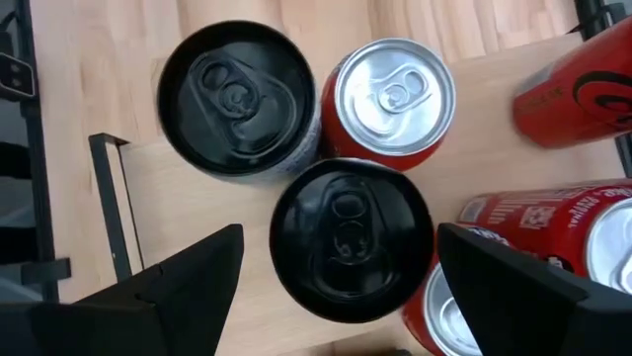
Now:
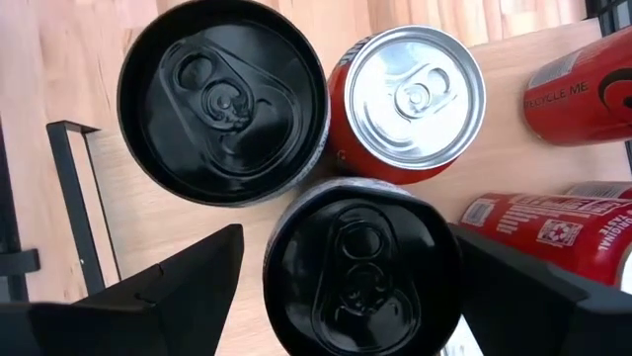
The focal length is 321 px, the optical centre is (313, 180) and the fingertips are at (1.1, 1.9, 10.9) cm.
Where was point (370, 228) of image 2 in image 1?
[355, 193]
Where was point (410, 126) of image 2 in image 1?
[391, 120]
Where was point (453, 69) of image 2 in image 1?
[427, 72]
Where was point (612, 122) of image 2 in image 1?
[589, 121]
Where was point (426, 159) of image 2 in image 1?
[407, 147]
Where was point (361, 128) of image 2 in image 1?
[350, 123]
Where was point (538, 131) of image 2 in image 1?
[528, 134]
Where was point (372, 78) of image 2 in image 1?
[359, 82]
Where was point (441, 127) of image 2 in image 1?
[419, 120]
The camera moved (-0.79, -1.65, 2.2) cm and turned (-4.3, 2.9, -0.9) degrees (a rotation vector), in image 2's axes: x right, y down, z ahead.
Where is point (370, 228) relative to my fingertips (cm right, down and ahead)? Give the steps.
Same point in image 1: (355, 193)
Lens distortion: small
Corrected for the turn = (355, 193) rotated by (4.3, -2.9, 0.9) degrees = (339, 169)
Shift in y = 169 − 228 = -59 px
Pixels from centre = 169 − 180 = -11 px
Depth = (focal length × move down − pixels from centre × move ahead) ÷ shift = (321 × (-1.65) − (-11) × 2.2) ÷ (-59) = (-529.65 − (-24.2)) ÷ (-59) = -505.45 ÷ (-59) = 8.6 cm
Right of the camera = (x − centre x) × depth ÷ focal length = (370 − 313) × 8.6 ÷ 321 = 1.5 cm
Down from the camera = (y − centre y) × depth ÷ focal length = (228 − 180) × 8.6 ÷ 321 = 1.3 cm
From the fingertips = (right, down, depth) − fingertips = (1.5, 1.3, 8.6) − (1.1, 1.9, 10.9) = (0.4, -0.6, -2.3) cm
Between the fingers? maybe
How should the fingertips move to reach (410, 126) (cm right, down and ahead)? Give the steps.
Same point in image 1: (391, 120)
Lens distortion: small
Corrected for the turn = (391, 120) rotated by (4.3, -2.9, 0.9) degrees = (376, 97)
Shift in x = 376 − 410 = -34 px
Pixels from centre = 376 − 313 = 63 px
Depth = (focal length × move right − pixels from centre × move ahead) ÷ shift = (321 × (-0.79) − 63 × 2.2) ÷ (-34) = (-253.59 − 138.6) ÷ (-34) = -392.19 ÷ (-34) = 11.5 cm
Right of the camera = (x − centre x) × depth ÷ focal length = (410 − 313) × 11.5 ÷ 321 = 3.5 cm
Down from the camera = (y − centre y) × depth ÷ focal length = (126 − 180) × 11.5 ÷ 321 = -1.9 cm
From the fingertips = (right, down, depth) − fingertips = (3.5, -1.9, 11.5) − (1.1, 1.9, 10.9) = (2.4, -3.8, 0.6) cm
Between the fingers? no
